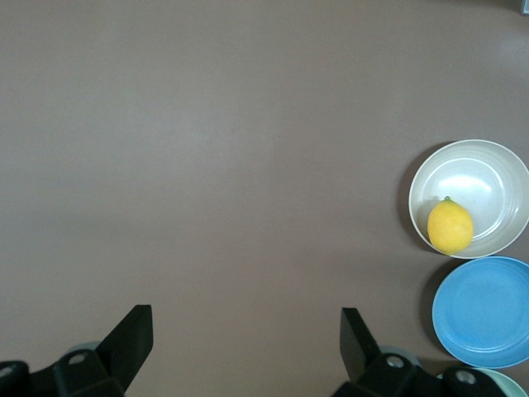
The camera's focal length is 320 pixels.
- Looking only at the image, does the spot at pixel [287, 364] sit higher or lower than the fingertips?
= lower
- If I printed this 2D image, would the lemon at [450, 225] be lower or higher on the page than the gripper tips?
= higher
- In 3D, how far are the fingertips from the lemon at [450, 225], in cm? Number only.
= 44.7
